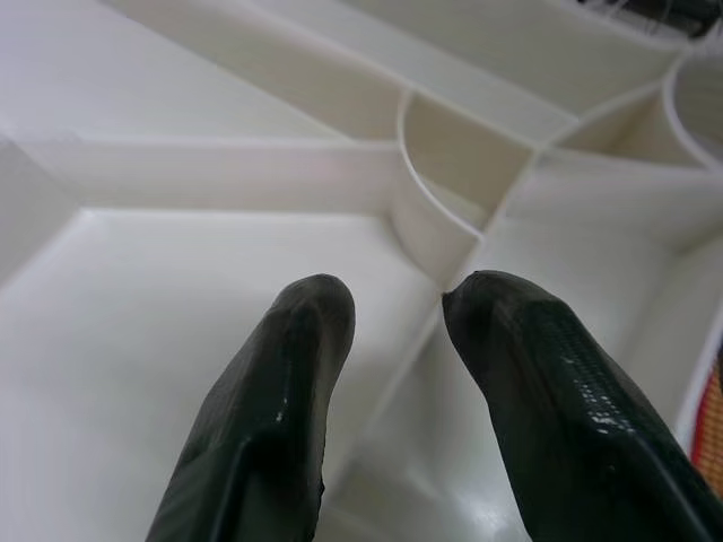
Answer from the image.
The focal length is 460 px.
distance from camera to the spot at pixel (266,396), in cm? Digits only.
6.1
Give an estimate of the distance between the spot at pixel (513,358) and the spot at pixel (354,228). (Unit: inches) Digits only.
3.6
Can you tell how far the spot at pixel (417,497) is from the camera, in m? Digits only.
0.099
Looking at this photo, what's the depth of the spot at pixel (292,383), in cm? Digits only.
6.3
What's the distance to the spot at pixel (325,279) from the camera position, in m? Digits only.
0.094
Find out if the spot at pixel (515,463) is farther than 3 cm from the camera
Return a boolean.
True
